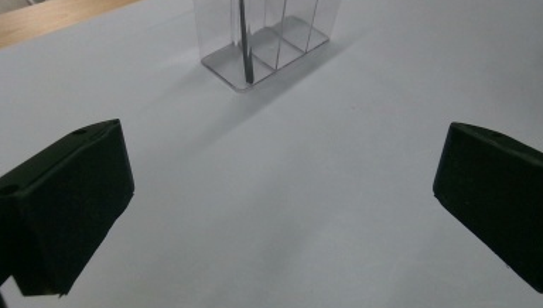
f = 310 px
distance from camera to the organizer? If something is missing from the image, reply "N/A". roughly 24.0 centimetres
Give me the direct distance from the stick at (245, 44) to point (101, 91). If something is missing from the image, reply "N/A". roughly 12.8 centimetres
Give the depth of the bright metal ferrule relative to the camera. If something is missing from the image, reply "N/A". N/A
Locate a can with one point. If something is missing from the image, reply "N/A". N/A
